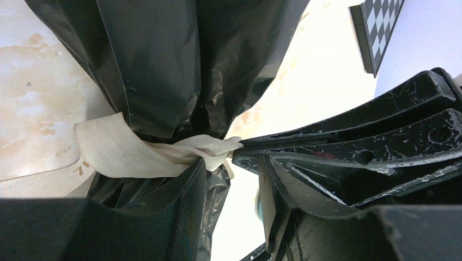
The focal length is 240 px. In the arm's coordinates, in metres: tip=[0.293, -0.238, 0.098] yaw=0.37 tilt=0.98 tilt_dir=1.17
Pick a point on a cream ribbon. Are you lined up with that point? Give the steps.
Cream ribbon: at (125, 155)
Spot straight below the gripper: (227, 158)
Offset right in the image ~ -0.057 m
Offset up in the image ~ 0.011 m
Image right, in the arm's axes = (cos(yaw), sin(yaw)) = (cos(0.37), sin(0.37)) = (0.932, 0.362)
Image up, in the arm's axes = (-sin(yaw), cos(yaw)) = (-0.362, 0.932)
Move = offset right * image right + offset up * image up = -0.057 * (0.932, 0.362) + 0.011 * (-0.362, 0.932) = (-0.057, -0.010) m
New position = tip + move = (0.293, -0.238) + (-0.057, -0.010) = (0.236, -0.248) m
Distance to move = sqrt((-0.057)**2 + (-0.010)**2) = 0.058 m
Lined up (within 0.02 m)? 0.058 >= 0.02, so no
